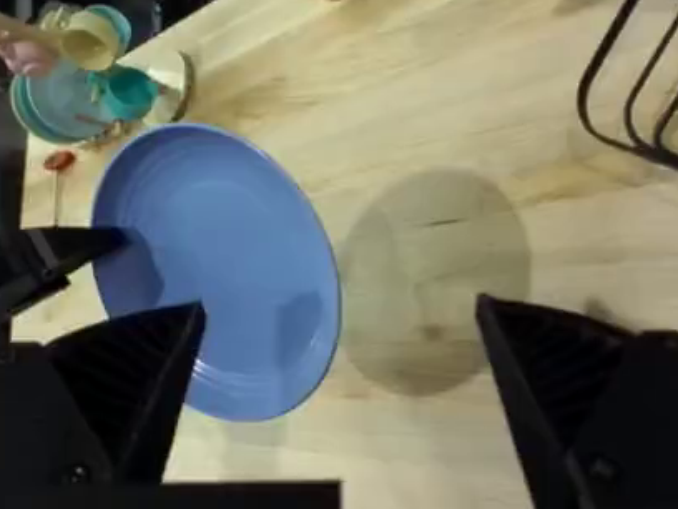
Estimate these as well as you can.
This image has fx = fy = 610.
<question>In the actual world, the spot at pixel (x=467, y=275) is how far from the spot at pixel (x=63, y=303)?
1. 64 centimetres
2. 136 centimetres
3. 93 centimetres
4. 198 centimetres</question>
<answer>1. 64 centimetres</answer>
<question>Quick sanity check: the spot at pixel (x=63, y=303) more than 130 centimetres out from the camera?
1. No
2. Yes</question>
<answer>1. No</answer>
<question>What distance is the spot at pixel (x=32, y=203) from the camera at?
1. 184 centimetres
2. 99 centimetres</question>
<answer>2. 99 centimetres</answer>
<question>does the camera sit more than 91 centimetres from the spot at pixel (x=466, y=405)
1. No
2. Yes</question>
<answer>1. No</answer>
